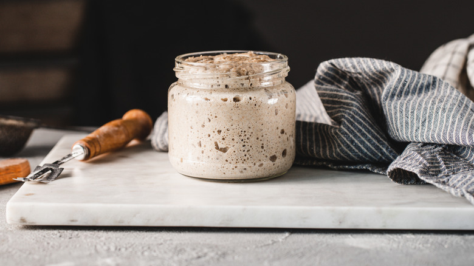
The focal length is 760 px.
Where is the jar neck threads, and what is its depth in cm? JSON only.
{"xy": [231, 71], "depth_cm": 51.6}
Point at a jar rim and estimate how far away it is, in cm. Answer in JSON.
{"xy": [220, 52], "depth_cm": 59.2}
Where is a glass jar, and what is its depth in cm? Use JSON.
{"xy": [231, 116], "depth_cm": 51.7}
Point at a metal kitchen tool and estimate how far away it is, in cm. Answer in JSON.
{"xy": [98, 143], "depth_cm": 60.2}
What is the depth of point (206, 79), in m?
0.52
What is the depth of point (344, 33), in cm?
85.4
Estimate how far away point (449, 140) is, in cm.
53.7
